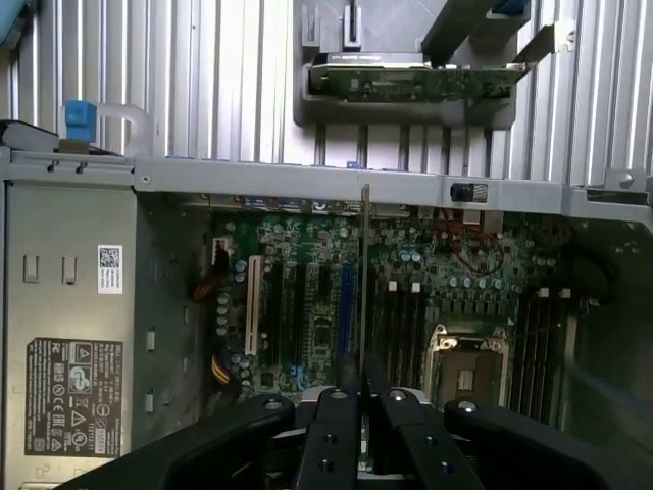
distance from camera to the surface at (645, 161) (centimeters)? Return JSON.
=> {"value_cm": 38.9}
distance from camera to the surface at (347, 80) (centimeters)? Return JSON.
=> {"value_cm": 31.0}
distance from camera to the surface at (357, 281) (centimeters)? Return JSON.
=> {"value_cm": 36.4}
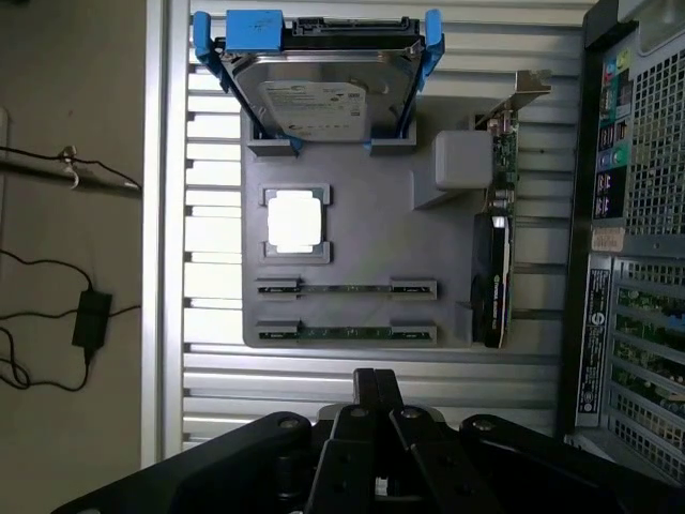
distance from camera to the surface at (547, 395) (centimeters)? Return JSON.
=> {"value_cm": 36.1}
distance from camera to the surface at (387, 292) (centimeters)? Return JSON.
=> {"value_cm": 34.4}
distance from camera to the surface at (59, 206) (centimeters)? Return JSON.
=> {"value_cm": 122.2}
